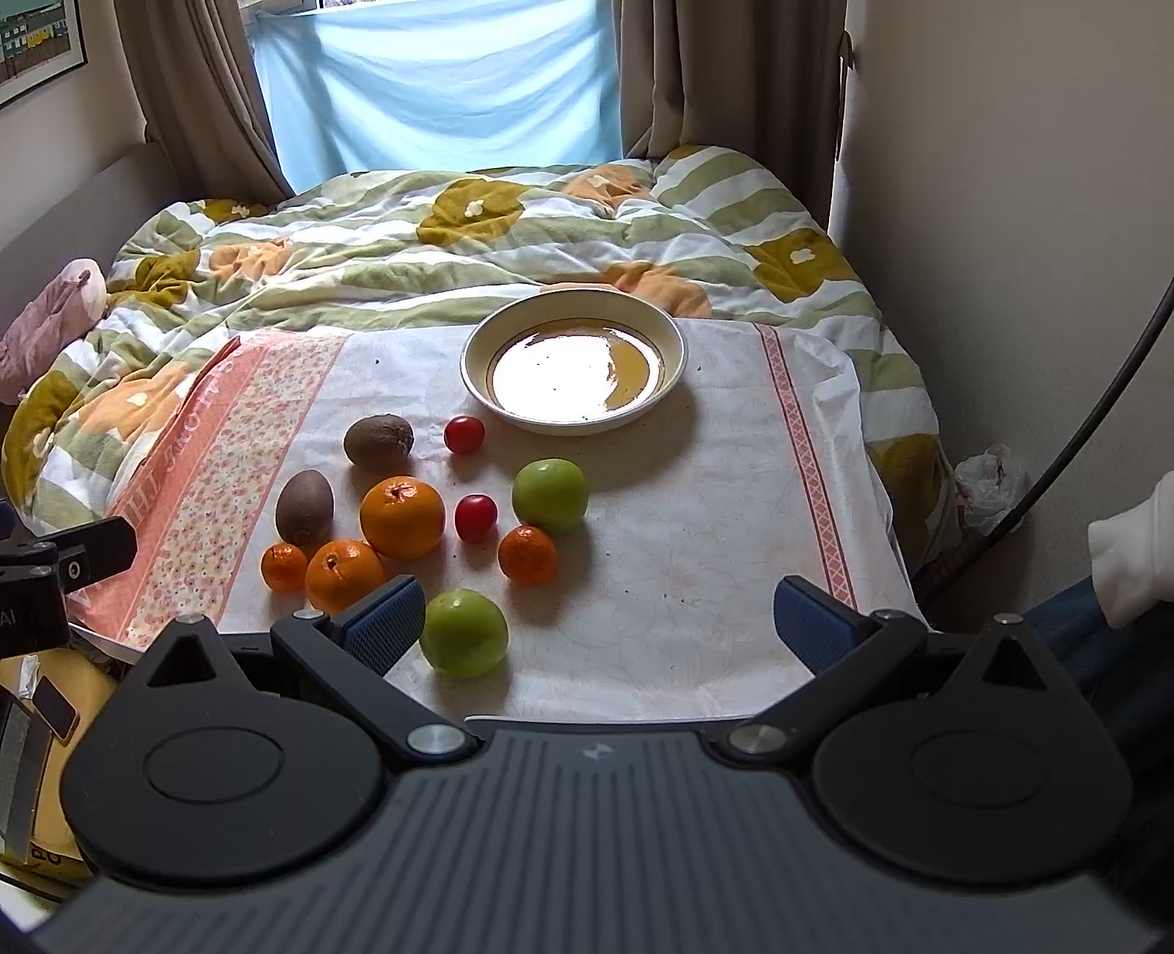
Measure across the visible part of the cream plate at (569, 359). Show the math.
Physical size ≈ 19.8 cm
Opposite edges: (461, 361), (685, 361)
Apparent size = 685 − 461 = 224 px
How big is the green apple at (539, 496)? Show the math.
Physical size ≈ 5.2 cm
Opposite edges: (512, 496), (588, 496)
Apparent size = 588 − 512 = 76 px
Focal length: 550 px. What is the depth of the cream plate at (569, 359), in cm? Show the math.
Distance from the camera = focal length × physical size / apparent size = 550 × 19.8 / 224 = 48.6 cm
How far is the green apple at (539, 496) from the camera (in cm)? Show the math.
Distance from the camera = focal length × physical size / apparent size = 550 × 5.2 / 76 = 37.6 cm
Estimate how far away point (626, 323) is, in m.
0.538
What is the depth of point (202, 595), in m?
0.352
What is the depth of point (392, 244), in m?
1.081
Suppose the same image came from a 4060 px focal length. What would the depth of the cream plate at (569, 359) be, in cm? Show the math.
Distance from the camera = focal length × physical size / apparent size = 4060 × 19.8 / 224 = 358.9 cm
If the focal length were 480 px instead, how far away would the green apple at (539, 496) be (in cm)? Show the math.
Distance from the camera = focal length × physical size / apparent size = 480 × 5.2 / 76 = 32.8 cm
